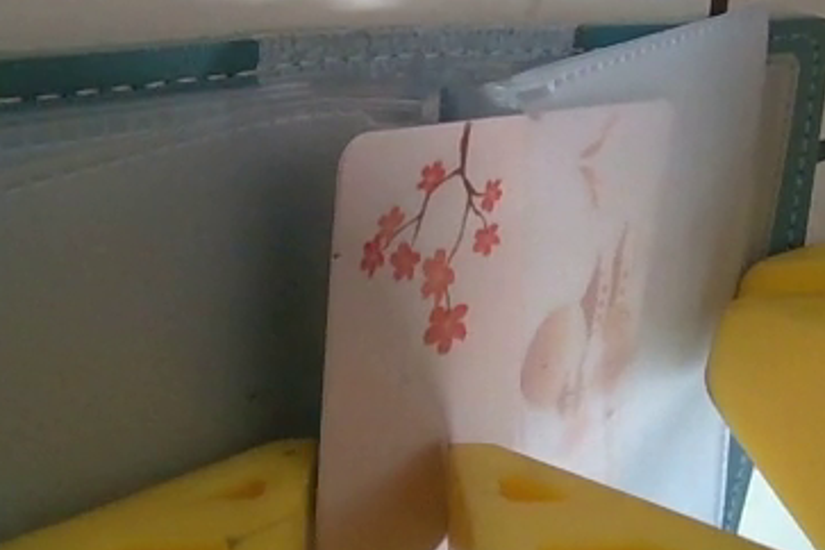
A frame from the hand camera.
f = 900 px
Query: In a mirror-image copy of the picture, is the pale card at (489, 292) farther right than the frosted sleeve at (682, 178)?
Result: Yes.
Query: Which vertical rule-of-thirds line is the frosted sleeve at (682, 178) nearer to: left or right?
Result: Right.
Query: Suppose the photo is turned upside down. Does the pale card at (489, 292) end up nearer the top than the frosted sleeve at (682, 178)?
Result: Yes.
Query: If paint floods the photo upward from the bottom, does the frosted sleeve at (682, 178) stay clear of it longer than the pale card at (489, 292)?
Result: Yes.
